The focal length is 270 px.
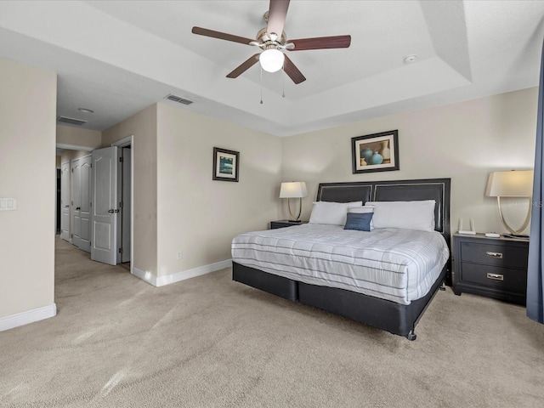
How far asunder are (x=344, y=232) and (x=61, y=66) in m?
3.46

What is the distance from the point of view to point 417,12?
2.45 m

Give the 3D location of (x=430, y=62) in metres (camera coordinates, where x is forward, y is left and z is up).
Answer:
(3.27, -1.95, 1.74)

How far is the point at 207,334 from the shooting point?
7.49 feet

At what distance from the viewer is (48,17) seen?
88.2 inches

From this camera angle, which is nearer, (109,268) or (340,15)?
(340,15)

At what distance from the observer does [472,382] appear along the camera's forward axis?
1658mm

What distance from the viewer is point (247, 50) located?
3.10 meters

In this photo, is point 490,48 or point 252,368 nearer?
point 252,368

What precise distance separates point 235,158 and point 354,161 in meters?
2.05

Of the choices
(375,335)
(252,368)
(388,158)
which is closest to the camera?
(252,368)

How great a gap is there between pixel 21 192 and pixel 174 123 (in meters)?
1.91

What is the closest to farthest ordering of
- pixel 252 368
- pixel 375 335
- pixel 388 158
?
pixel 252 368
pixel 375 335
pixel 388 158

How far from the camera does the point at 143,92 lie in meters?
3.25

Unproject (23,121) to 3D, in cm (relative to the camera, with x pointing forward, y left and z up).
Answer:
(253, 236, 78)

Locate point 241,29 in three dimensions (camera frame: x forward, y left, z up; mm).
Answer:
(2691, 305, 1765)

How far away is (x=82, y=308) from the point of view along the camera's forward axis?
2.82 metres

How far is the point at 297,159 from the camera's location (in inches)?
213

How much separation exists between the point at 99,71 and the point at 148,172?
4.50ft

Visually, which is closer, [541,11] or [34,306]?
[541,11]

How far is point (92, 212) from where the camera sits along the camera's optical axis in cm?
500

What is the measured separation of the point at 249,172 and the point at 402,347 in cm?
362

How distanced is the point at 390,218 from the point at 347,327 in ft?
5.93
